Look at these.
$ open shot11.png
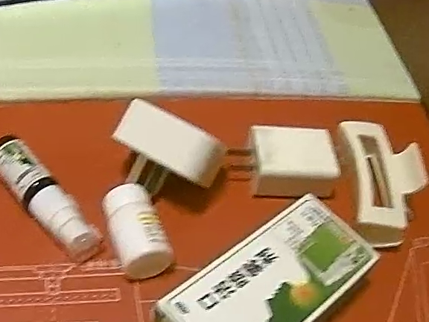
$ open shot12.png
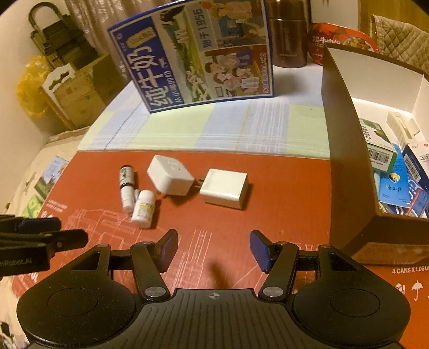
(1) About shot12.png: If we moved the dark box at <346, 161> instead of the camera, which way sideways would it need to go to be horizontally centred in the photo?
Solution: left
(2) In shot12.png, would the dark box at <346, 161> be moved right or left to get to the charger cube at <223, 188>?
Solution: left
